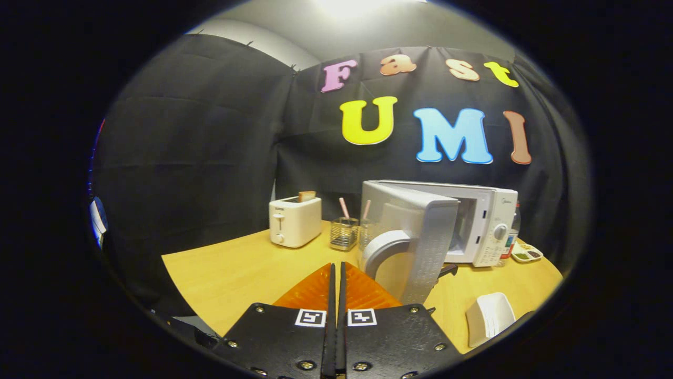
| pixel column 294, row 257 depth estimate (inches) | 17.7 |
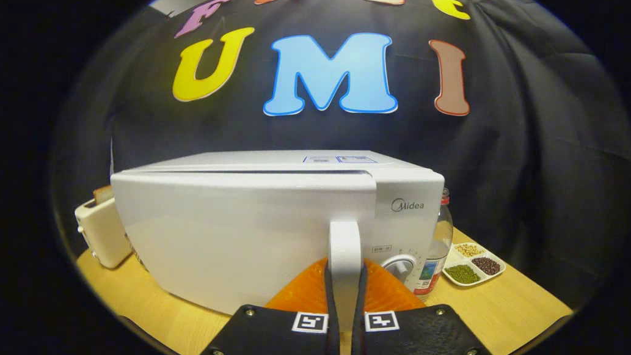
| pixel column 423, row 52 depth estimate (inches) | 16.8 |
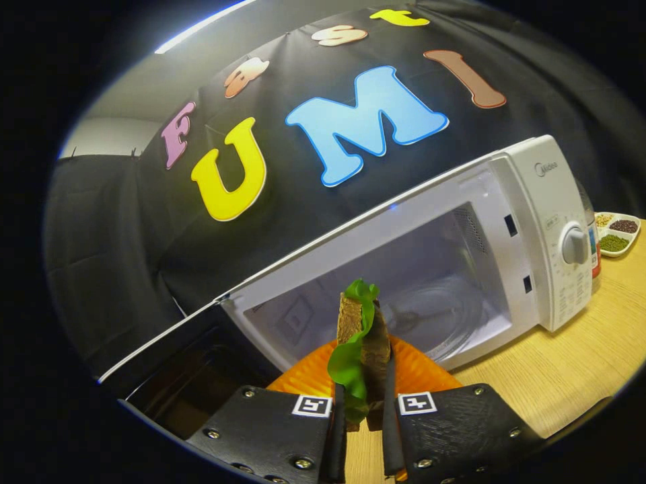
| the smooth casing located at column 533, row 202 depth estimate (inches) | 4.4 |
